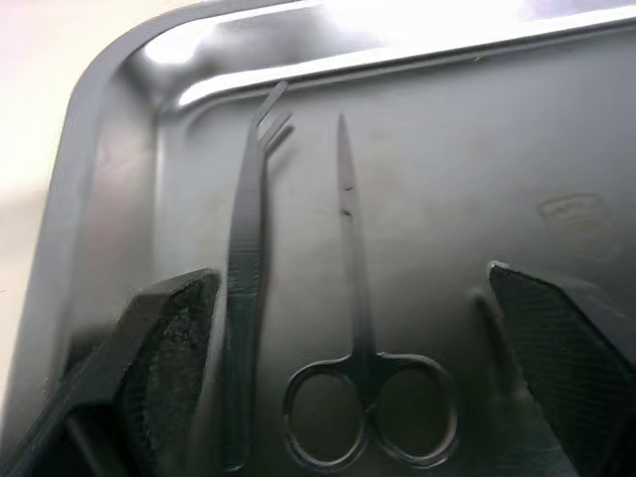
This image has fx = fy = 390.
Which one is more in the foreground, the point at (140,300) or the point at (313,387)?
The point at (140,300)
At what distance from the camera does the point at (558,451) appear?
8.3 cm
what is distance of the point at (246,374) to the camera
9.9 cm
Work out whether the point at (419,450) or the point at (294,172) is the more distant one.
The point at (294,172)
Compute the depth of the point at (336,115) in camera coordinates.
14.3 cm
What's the 3D distance the point at (419,450) to the point at (140,300)?
7.0 cm
